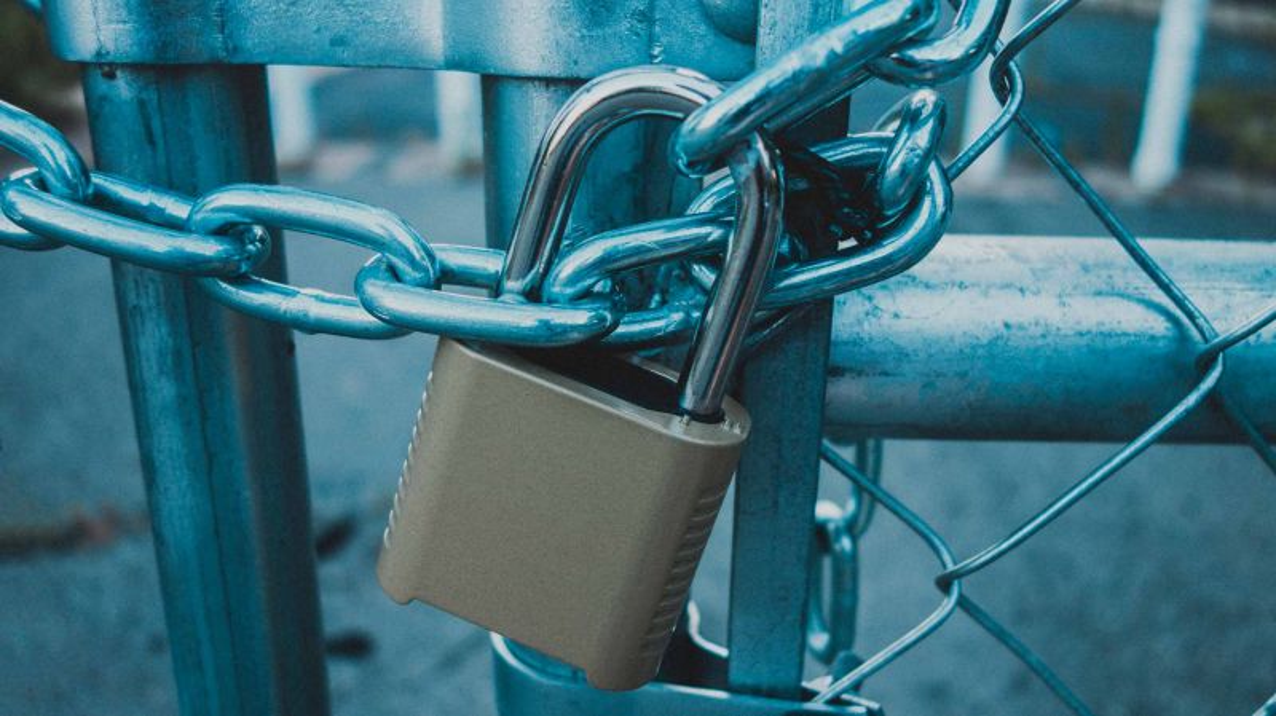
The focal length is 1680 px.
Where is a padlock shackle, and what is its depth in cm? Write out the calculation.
Location: (742, 241)
Edge pixels: (573, 94), (742, 343)
Span in the image = sqrt((742 - 573)^2 + (343 - 94)^2) = 301 px
Real span ≈ 4.9 cm
Distance from the camera = focal length * real span / span in the image = 1680 * 4.9 / 301 = 27.3 cm
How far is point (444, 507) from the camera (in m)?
0.29
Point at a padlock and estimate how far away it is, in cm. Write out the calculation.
Location: (582, 436)
Edge pixels: (520, 641), (697, 77)
Span in the image = sqrt((697 - 520)^2 + (641 - 77)^2) = 591 px
Real span ≈ 10.1 cm
Distance from the camera = focal length * real span / span in the image = 1680 * 10.1 / 591 = 28.7 cm
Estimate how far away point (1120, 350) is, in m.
0.33
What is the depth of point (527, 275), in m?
0.28
